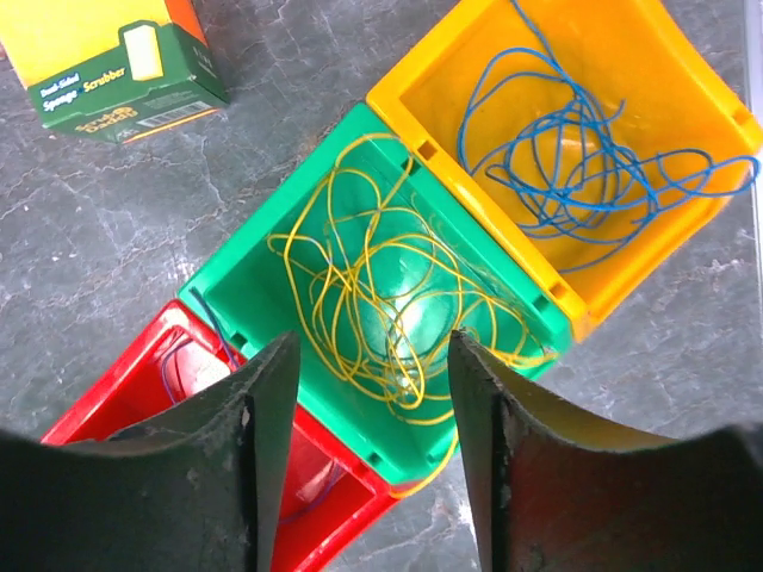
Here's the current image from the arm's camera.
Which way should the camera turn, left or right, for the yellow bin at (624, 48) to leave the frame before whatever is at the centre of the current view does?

left

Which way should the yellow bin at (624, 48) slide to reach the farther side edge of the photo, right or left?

left

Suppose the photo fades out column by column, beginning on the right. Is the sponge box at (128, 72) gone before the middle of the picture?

no

